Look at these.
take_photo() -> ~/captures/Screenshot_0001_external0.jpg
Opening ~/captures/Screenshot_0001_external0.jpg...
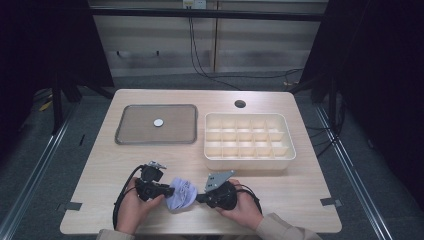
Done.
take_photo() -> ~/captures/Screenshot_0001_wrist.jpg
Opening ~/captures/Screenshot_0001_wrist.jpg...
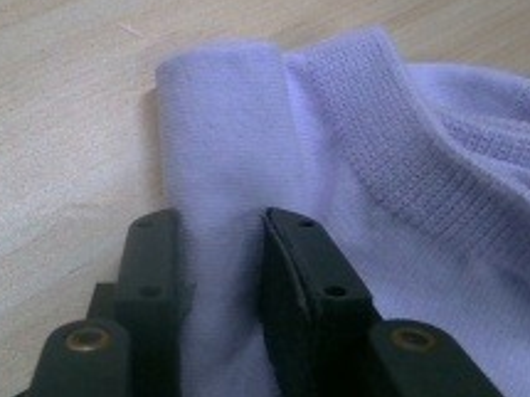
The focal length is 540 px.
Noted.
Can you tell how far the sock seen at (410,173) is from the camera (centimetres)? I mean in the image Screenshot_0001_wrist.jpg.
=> 10.6
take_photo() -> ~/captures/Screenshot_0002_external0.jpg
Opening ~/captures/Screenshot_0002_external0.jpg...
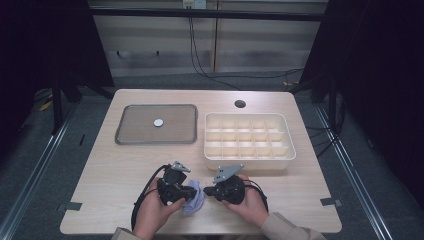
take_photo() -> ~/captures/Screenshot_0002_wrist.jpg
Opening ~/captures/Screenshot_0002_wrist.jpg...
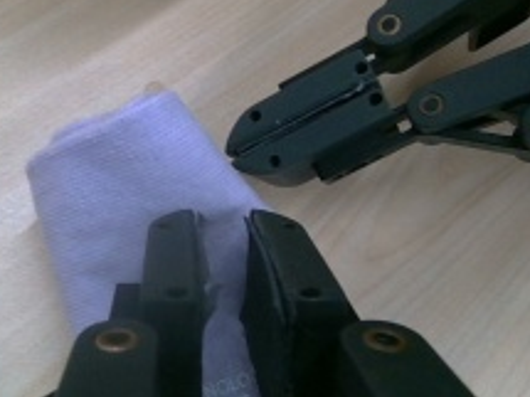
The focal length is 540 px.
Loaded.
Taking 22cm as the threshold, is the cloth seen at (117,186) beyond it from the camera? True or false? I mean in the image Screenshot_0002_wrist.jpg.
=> false
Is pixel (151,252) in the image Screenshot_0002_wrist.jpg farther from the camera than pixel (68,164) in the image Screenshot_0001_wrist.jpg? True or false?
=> false
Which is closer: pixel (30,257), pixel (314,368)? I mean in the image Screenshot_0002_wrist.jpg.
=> pixel (314,368)
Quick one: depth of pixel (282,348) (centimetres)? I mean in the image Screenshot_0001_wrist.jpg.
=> 8.4
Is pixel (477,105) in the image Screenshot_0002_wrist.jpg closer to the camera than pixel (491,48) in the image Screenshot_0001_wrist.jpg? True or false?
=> true
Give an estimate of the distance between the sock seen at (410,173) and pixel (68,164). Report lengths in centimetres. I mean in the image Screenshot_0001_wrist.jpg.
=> 6.7
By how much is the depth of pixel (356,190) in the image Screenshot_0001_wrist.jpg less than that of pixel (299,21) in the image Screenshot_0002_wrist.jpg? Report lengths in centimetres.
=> 8.1
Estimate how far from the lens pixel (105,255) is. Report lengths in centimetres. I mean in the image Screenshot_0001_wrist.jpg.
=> 10.5
